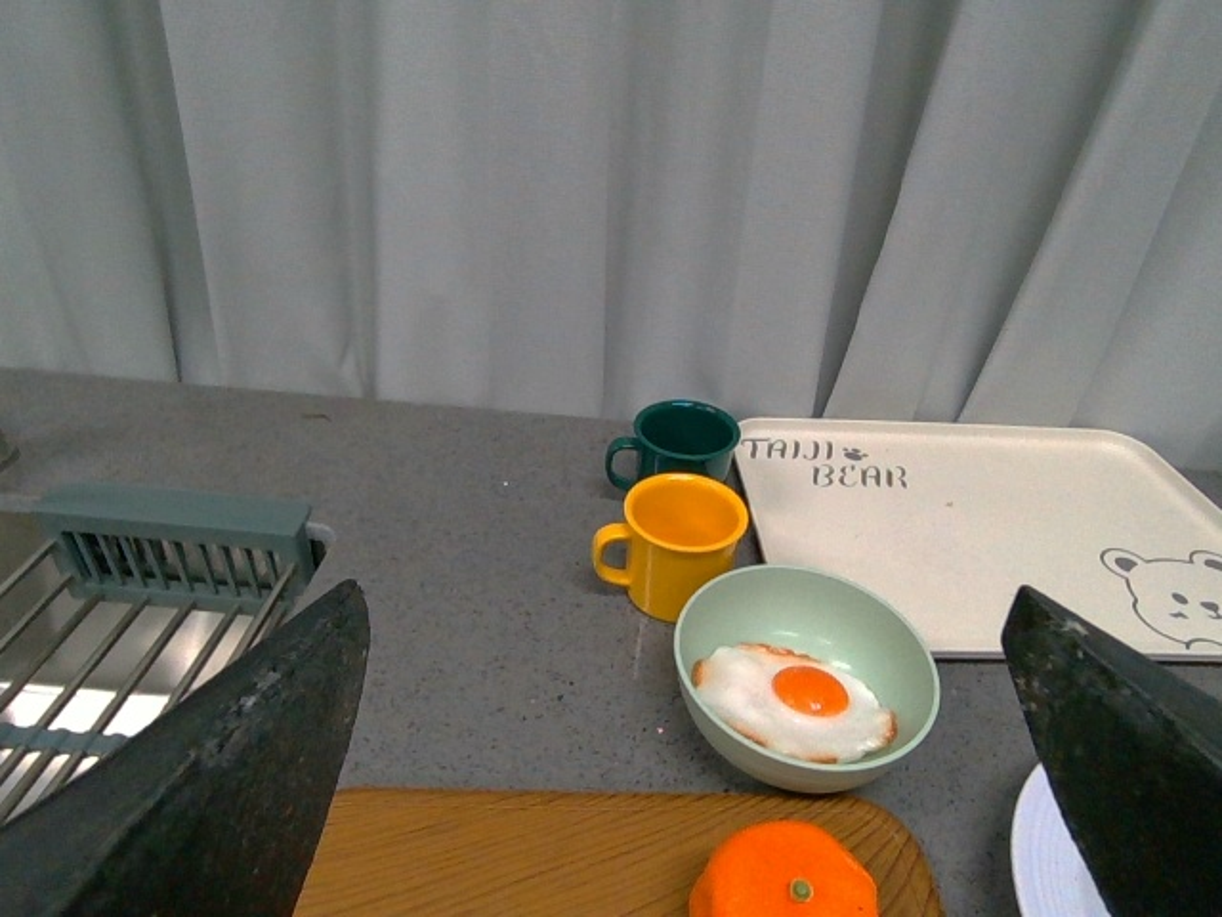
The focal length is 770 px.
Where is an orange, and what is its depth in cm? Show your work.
Pixel: (783, 875)
Opposite edges: (705, 868), (865, 868)
Size in pixels = 865 - 705 = 160 px
Physical size ≈ 6.1 cm
Depth = focal length * physical size / size in pixels = 770 * 6.1 / 160 = 29.4 cm
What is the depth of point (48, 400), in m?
0.682
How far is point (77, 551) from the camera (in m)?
0.557
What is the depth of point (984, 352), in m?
0.656
